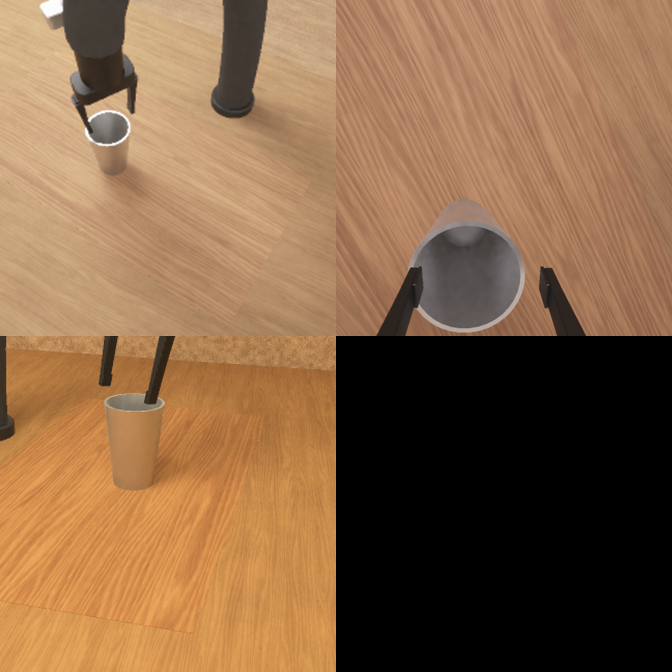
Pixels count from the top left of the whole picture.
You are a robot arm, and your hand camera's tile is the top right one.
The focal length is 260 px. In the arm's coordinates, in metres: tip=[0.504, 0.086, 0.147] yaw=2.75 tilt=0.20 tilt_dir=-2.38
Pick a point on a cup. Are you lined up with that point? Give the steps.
Cup: at (467, 269)
Where the gripper would land: (472, 219)
Error right in the picture ≈ -0.006 m
Error up in the picture ≈ -0.034 m
Picture right, in the arm's axes = (cos(yaw), sin(yaw)) = (cos(2.75), sin(2.75)) = (-0.924, 0.382)
Picture up, in the arm's axes = (-sin(yaw), cos(yaw)) = (-0.382, -0.924)
Move = error right * picture right + error up * picture up = -0.006 * (-0.924, 0.382) + (-0.034) * (-0.382, -0.924) = (0.019, 0.029) m
Goal = tip + move = (0.504, 0.086) + (0.019, 0.029) = (0.523, 0.115) m
Length of the move = sqrt(0.019^2 + 0.029^2) = 0.035 m
Lined up (within 0.02 m)? 0.035 >= 0.02, so no
